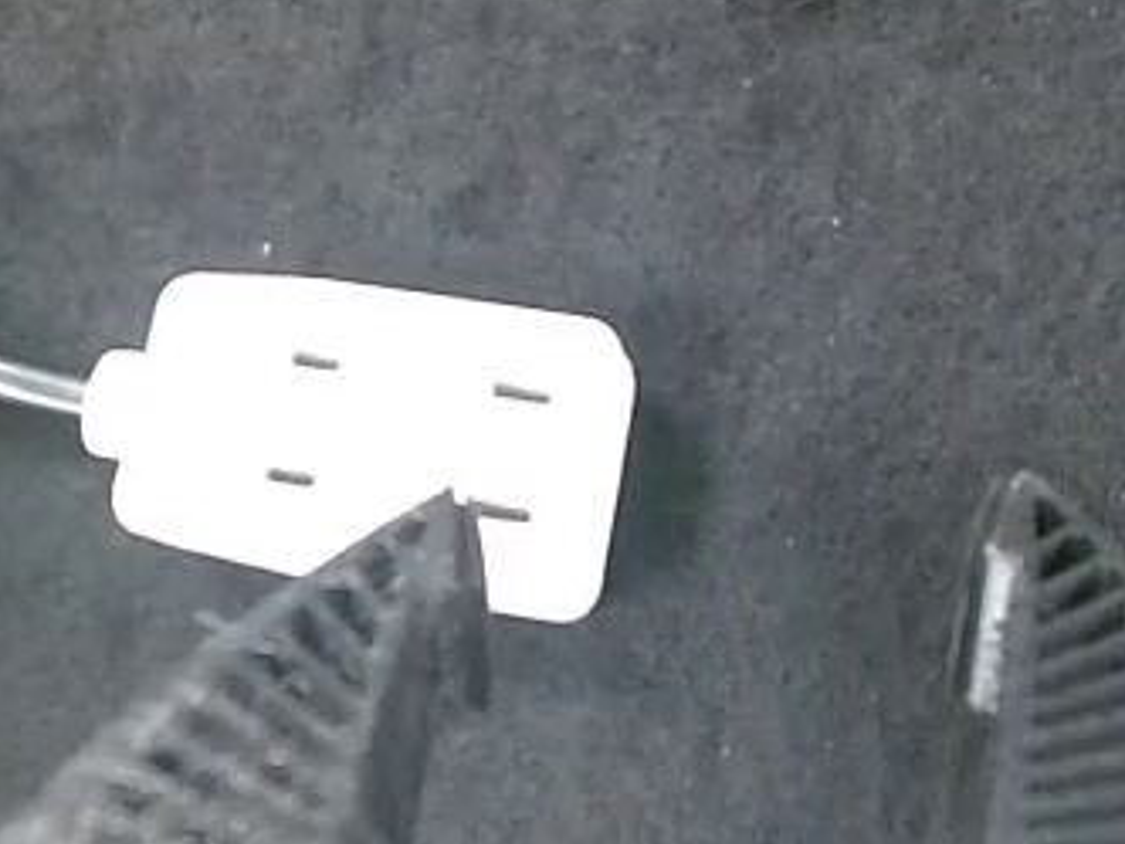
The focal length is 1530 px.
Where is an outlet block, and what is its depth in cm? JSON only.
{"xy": [364, 435], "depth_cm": 15.0}
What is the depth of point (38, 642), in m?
0.172
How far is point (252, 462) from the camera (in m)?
0.152
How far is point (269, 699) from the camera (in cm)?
10.3
